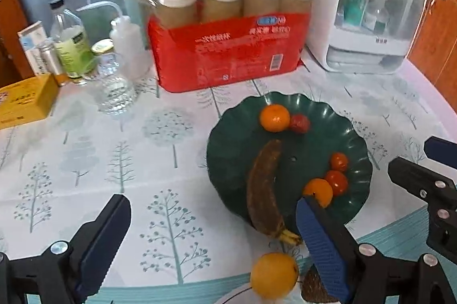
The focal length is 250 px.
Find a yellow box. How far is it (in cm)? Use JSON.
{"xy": [26, 101], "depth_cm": 39.7}
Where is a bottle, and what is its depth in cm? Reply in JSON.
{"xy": [68, 35], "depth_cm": 40.8}
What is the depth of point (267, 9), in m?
0.346
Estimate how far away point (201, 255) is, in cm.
26.8
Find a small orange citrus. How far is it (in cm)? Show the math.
Position in the image: (275, 116)
Opposite edges: (259, 118), (290, 118)
Span in pixels = 290 - 259 = 31 px
True span ≈ 4.7 cm
Distance from the camera = focal length · true span / span in pixels = 250 · 4.7 / 31 = 37.9 cm
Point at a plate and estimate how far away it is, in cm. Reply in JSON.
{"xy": [237, 137], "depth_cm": 36.3}
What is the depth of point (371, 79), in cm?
46.5
